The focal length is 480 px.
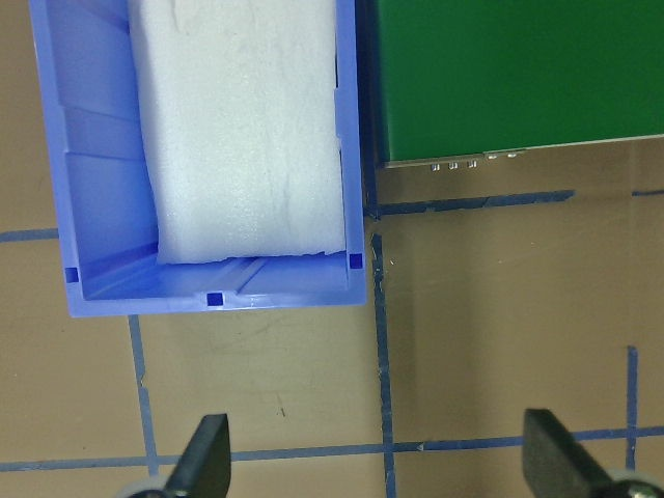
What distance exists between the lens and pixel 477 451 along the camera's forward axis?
483 mm

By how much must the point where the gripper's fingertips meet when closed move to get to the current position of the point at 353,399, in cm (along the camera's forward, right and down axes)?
(31.8, 0.6, 9.1)

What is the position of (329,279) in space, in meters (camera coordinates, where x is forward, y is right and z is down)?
(0.353, -0.004, 0.021)

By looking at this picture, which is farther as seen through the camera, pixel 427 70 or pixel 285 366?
pixel 285 366

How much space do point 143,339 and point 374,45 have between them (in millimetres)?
345

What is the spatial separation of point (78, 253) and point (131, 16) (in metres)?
0.211

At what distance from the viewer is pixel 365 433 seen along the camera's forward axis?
19.02 inches

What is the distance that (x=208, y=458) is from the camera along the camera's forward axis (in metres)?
0.123

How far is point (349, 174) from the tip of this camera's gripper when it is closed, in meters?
0.188

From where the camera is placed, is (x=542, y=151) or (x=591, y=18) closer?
(x=591, y=18)

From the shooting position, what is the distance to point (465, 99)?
1.184 ft

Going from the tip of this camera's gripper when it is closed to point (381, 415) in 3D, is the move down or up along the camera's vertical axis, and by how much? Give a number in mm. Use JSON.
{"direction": "down", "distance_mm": 107}

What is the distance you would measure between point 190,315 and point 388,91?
279 millimetres

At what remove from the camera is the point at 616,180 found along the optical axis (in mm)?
440

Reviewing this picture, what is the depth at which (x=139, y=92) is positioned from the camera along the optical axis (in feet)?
1.324

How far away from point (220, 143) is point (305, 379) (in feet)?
0.782

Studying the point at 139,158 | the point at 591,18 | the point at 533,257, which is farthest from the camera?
the point at 533,257

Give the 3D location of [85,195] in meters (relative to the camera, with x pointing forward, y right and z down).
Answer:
(0.335, -0.173, -0.039)

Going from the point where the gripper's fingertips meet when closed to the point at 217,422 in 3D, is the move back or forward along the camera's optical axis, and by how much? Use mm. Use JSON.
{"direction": "back", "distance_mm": 23}

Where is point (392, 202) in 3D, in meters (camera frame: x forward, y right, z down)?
(0.448, 0.054, -0.045)

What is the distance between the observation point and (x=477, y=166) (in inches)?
17.38

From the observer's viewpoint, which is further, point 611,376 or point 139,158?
point 611,376

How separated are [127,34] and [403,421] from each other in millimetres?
434

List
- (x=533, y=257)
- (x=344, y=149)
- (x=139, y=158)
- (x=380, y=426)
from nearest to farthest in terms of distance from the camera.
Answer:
(x=344, y=149)
(x=139, y=158)
(x=533, y=257)
(x=380, y=426)

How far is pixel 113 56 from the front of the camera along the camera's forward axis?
0.381 m

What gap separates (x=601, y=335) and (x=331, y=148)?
314mm

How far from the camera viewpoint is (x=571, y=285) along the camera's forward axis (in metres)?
0.456
